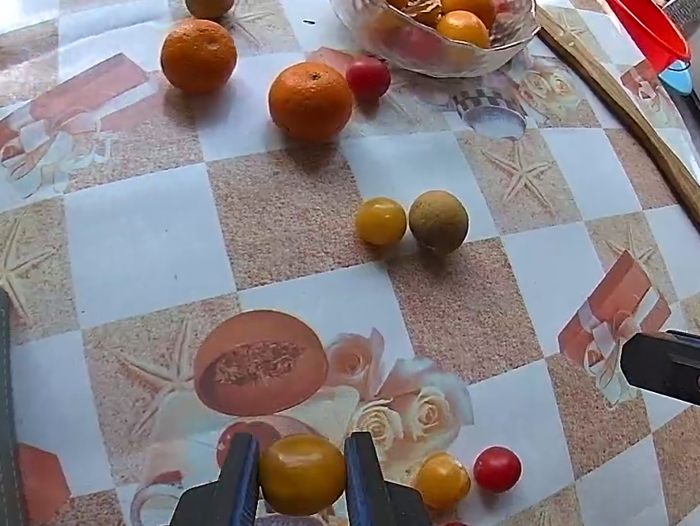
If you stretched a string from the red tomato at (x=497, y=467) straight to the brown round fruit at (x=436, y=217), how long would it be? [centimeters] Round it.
11 cm or so.
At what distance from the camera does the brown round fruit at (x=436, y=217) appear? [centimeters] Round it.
Roughly 20 cm from the viewpoint.
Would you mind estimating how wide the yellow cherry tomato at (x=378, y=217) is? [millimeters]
About 22 mm, judging by the image.
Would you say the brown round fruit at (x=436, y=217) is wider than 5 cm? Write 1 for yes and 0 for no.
0
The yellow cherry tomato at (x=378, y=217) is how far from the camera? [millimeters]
Somewhere near 200 mm.
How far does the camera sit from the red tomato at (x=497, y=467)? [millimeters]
Approximately 182 mm.
